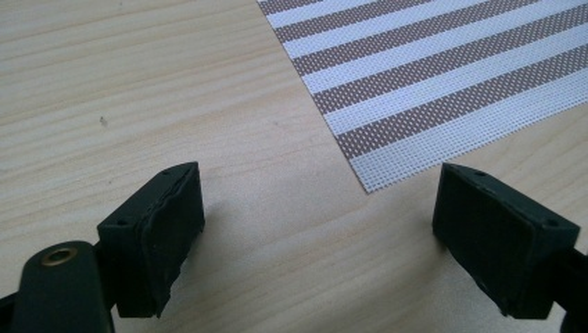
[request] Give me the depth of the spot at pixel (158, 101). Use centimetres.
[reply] 12.7 centimetres
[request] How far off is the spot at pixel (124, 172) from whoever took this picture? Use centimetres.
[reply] 11.2 centimetres
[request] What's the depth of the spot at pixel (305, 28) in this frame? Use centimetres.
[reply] 14.9 centimetres
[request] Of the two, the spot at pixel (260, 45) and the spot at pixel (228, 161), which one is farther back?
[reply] the spot at pixel (260, 45)
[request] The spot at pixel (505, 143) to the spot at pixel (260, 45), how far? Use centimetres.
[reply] 11.4 centimetres
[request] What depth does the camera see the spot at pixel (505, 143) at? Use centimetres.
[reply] 11.8 centimetres
